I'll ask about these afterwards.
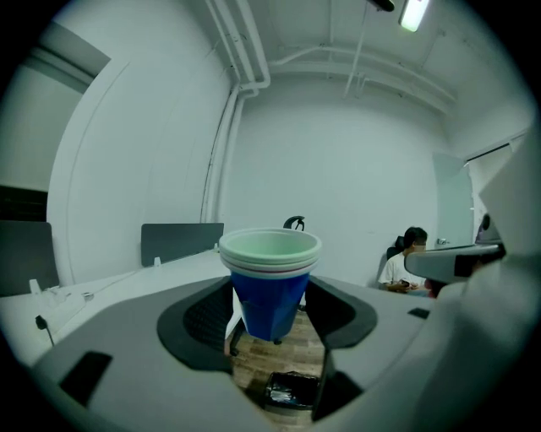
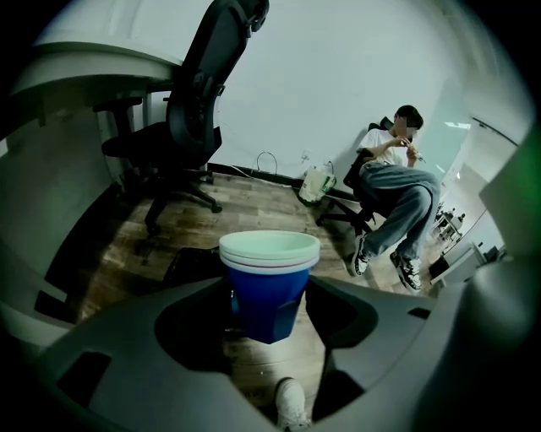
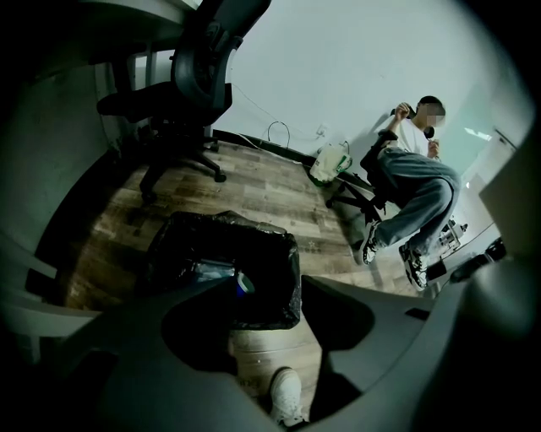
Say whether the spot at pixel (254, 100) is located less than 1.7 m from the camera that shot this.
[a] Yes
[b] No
a
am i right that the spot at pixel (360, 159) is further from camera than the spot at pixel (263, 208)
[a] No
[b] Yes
b
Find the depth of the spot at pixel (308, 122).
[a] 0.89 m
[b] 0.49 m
a
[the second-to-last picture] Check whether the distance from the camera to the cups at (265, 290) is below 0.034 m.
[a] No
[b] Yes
a
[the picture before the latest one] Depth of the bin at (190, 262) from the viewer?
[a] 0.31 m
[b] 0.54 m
a
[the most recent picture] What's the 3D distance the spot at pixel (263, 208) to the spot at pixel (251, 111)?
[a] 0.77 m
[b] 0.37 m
a
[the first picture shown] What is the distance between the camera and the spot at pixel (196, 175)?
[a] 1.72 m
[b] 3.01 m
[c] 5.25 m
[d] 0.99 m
d
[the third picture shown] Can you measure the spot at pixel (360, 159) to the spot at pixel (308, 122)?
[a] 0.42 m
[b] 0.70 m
b
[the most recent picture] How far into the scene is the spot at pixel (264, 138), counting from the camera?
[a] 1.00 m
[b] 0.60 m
a
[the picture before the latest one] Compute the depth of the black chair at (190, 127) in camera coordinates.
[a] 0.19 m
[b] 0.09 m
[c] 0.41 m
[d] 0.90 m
c
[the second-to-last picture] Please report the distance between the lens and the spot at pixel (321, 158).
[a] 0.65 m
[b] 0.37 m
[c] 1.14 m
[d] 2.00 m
c
